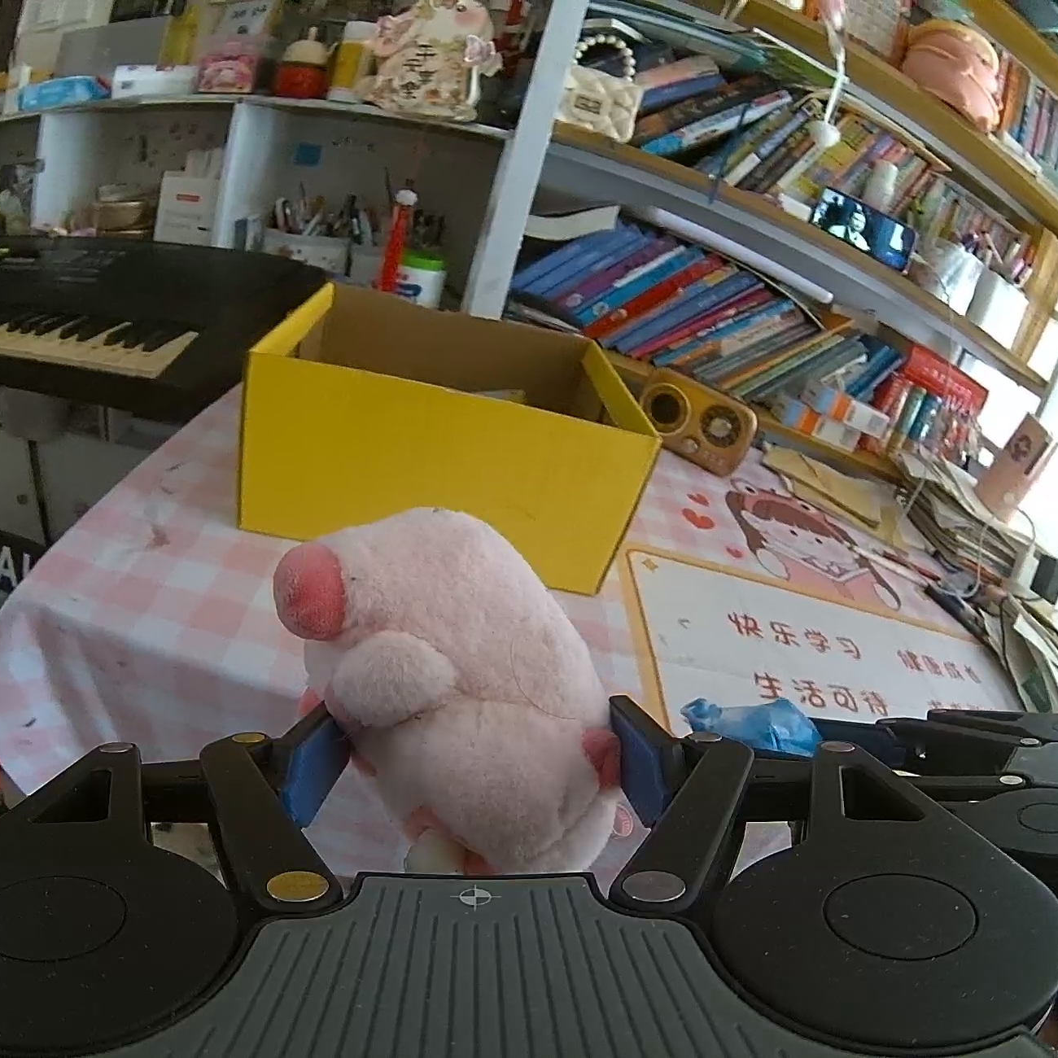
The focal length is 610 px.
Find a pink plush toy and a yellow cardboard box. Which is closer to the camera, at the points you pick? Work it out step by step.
Pink plush toy: at (456, 674), depth ≈ 12.7 cm
Yellow cardboard box: at (365, 420), depth ≈ 32.7 cm
Compare the depths: 12.7 < 32.7
Closer to the camera: pink plush toy
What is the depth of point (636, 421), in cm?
37.4
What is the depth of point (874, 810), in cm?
7.4
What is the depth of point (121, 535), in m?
0.333
